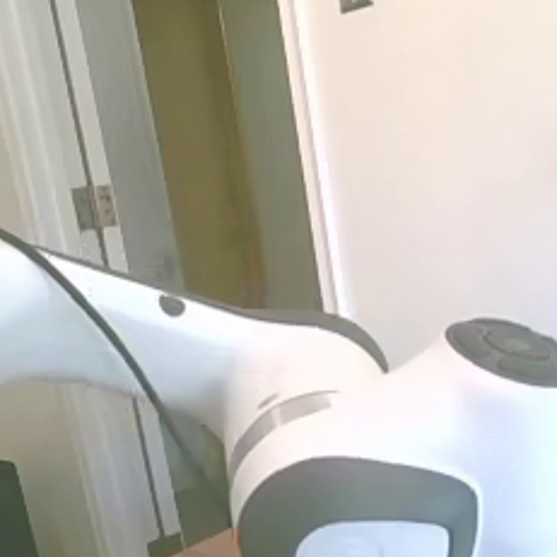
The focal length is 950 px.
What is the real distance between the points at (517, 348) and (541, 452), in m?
0.049
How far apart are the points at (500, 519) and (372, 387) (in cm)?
8.6
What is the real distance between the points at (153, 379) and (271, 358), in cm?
6.3
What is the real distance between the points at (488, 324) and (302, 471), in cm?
11.7
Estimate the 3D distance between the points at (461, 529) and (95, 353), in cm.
20.3
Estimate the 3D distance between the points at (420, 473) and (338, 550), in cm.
5.0
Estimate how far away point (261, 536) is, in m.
0.420
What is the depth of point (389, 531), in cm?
41.7
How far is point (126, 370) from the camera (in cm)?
48.7
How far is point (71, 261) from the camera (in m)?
0.467
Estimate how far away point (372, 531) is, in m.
0.417
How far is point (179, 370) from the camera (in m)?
0.497
